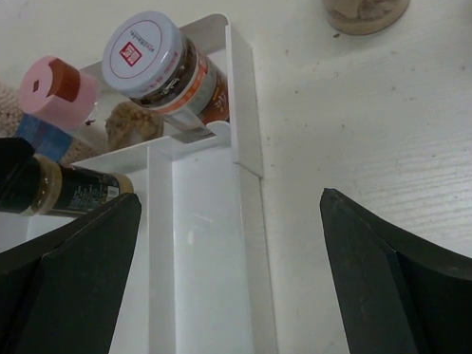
- How wide does the white printed lid seen at 143,50 measure? Use centimetres. Just the number.
= 5.8
- Please report the distance between the lens and the white printed lid seen at 143,50. Use centimetres. Just the number.
= 24.7
